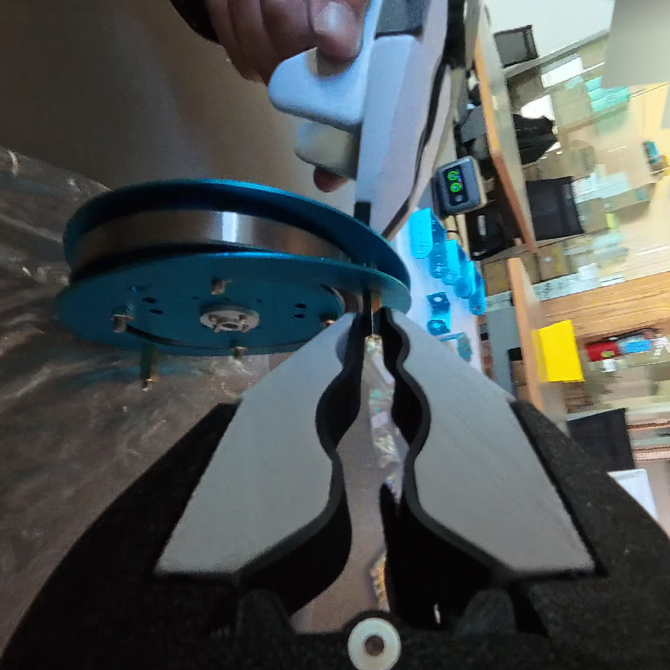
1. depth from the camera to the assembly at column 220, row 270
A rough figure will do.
About 121 millimeters
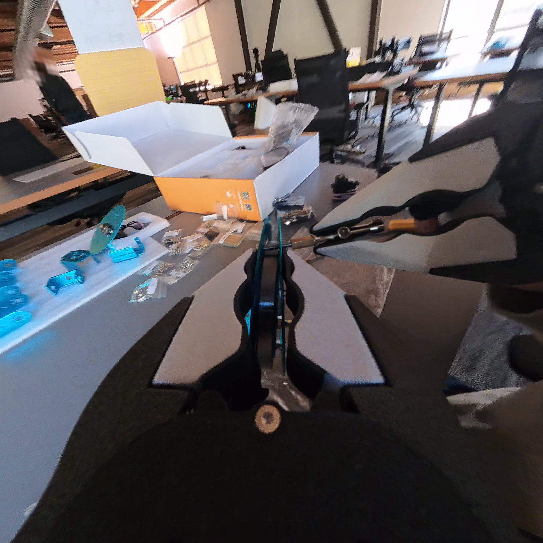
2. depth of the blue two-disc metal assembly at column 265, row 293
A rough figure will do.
About 122 millimeters
